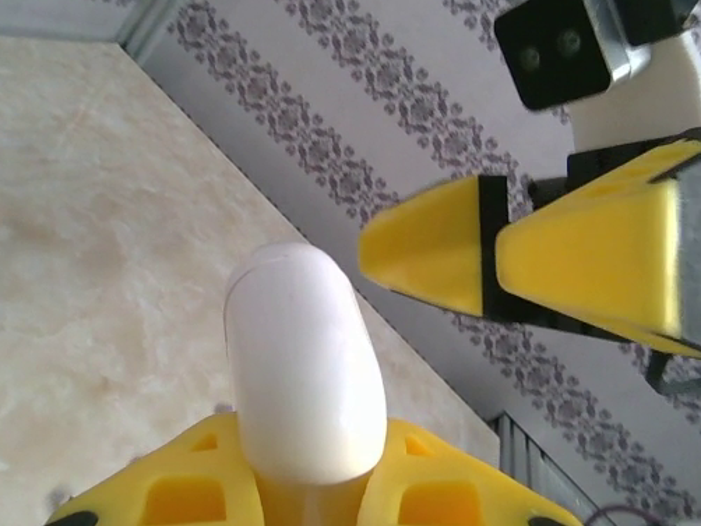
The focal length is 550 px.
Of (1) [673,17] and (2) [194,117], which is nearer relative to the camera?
(1) [673,17]

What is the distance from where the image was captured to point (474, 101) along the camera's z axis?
0.66 meters

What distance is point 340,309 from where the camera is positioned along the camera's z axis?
8.0 centimetres

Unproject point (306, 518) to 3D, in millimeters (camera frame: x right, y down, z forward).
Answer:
(-6, 34, 73)

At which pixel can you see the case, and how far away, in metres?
(302, 362), 0.073 metres

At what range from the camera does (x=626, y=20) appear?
18.7 cm

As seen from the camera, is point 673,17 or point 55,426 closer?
point 673,17

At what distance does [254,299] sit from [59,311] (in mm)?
330

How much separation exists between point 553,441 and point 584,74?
2.191ft

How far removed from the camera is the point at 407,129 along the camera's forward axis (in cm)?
69.0

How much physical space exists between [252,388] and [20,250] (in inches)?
14.32

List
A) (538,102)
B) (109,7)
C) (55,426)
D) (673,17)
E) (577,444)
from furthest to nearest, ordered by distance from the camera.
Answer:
(577,444) > (109,7) > (55,426) > (538,102) > (673,17)

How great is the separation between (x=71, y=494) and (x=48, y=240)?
0.623 ft

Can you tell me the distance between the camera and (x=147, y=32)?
2.368 ft

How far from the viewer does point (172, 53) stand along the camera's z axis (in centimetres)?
74.0

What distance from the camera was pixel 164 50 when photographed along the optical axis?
741 millimetres

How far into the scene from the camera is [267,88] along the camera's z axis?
722mm

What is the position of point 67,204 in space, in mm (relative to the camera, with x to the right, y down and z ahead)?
(-230, -48, 428)
